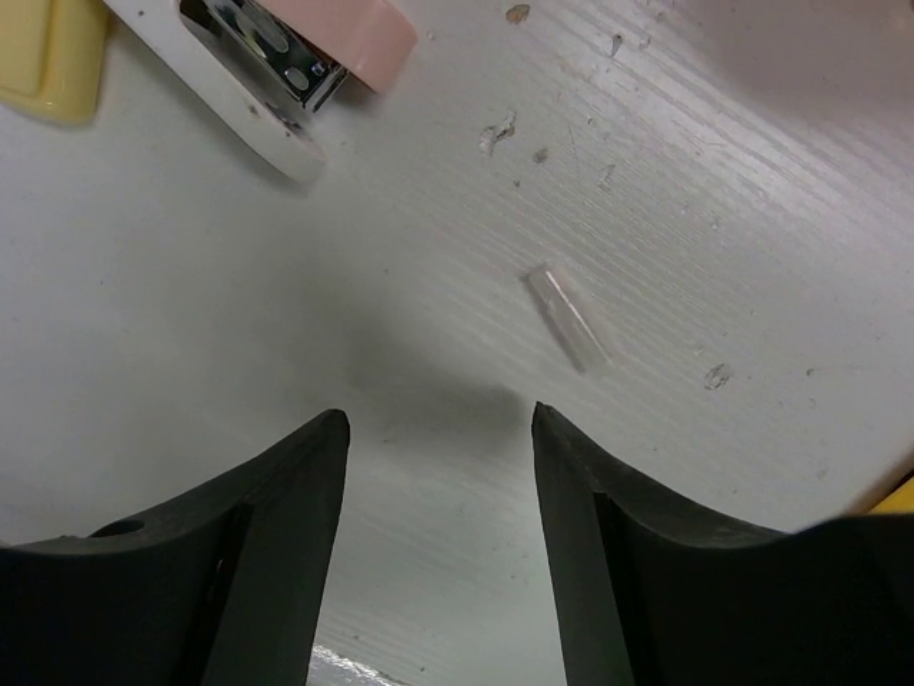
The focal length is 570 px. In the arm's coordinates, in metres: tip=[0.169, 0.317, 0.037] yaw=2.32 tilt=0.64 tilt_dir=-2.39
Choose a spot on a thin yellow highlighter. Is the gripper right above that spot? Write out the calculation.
Thin yellow highlighter: pixel (52, 39)
Spot straight below the gripper: (441, 405)
Gap right in the image: about -0.082 m
Gap up in the image: about 0.091 m
Image right, in the arm's axes = (cos(yaw), sin(yaw)) = (cos(2.32), sin(2.32)) = (-0.681, 0.732)
Image up, in the arm's axes = (-sin(yaw), cos(yaw)) = (-0.732, -0.681)
Move = gap right * image right + gap up * image up = -0.082 * (-0.681, 0.732) + 0.091 * (-0.732, -0.681) = (-0.011, -0.122) m
Target = tip + move = (0.169, 0.317) + (-0.011, -0.122) = (0.158, 0.195) m
Distance to move = sqrt((-0.011)^2 + (-0.122)^2) = 0.122 m
Lined up (within 0.02 m)? 0.122 >= 0.02, so no
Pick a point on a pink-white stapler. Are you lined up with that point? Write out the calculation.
Pink-white stapler: pixel (264, 60)
Spot straight below the gripper: (441, 405)
Gap right in the image: about -0.034 m
Gap up in the image: about 0.085 m
Image right, in the arm's axes = (cos(yaw), sin(yaw)) = (cos(2.32), sin(2.32)) = (-0.681, 0.732)
Image up, in the arm's axes = (-sin(yaw), cos(yaw)) = (-0.732, -0.681)
Move = gap right * image right + gap up * image up = -0.034 * (-0.681, 0.732) + 0.085 * (-0.732, -0.681) = (-0.039, -0.083) m
Target = tip + move = (0.169, 0.317) + (-0.039, -0.083) = (0.130, 0.234) m
Distance to move = sqrt((-0.039)^2 + (-0.083)^2) = 0.092 m
Lined up (within 0.02 m)? 0.092 >= 0.02, so no
